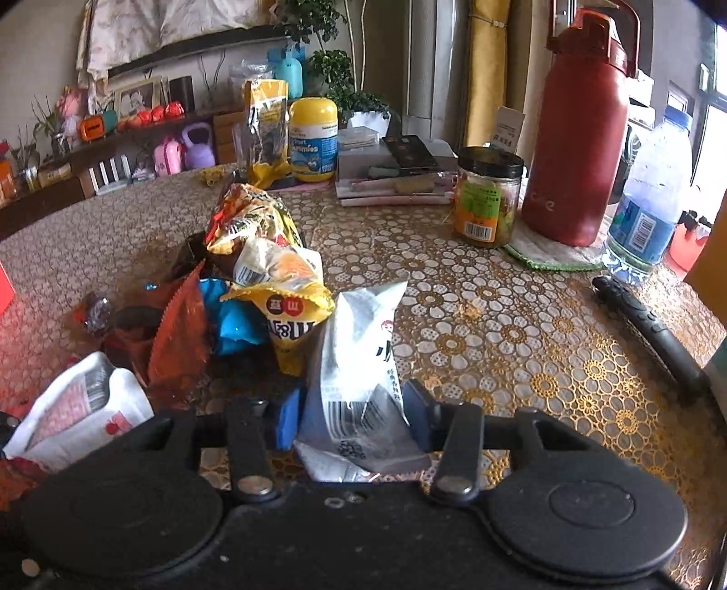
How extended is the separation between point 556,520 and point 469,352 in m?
0.165

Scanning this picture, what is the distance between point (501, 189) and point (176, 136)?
166.4cm

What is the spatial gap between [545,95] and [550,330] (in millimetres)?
248

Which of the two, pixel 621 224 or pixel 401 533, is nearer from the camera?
pixel 401 533

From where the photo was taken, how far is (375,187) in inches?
15.07

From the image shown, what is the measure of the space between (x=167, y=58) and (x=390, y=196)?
1735 millimetres

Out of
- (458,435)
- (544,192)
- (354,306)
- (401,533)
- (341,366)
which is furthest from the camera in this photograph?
(544,192)

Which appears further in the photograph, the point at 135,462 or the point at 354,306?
the point at 354,306

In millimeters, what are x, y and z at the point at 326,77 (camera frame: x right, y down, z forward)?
(-145, -1095, 1326)

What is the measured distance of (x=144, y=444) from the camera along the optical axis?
2.61 inches

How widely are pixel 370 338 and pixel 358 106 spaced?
4.877 feet

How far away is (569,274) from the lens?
10.75 inches

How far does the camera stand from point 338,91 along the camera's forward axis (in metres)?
1.315

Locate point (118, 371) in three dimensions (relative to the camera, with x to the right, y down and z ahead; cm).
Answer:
(-9.0, 2.3, 10.3)

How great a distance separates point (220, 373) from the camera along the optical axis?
189 millimetres

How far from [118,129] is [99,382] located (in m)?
1.863

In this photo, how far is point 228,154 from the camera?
1373mm

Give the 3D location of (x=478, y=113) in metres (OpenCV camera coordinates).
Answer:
(0.503, -0.817, 1.179)

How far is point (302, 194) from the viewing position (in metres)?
0.392

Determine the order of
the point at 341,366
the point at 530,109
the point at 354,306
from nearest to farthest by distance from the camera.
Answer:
the point at 341,366 < the point at 354,306 < the point at 530,109

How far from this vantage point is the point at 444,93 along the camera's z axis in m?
1.230

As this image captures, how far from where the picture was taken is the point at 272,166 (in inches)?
16.04

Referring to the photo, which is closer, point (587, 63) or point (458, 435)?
point (458, 435)
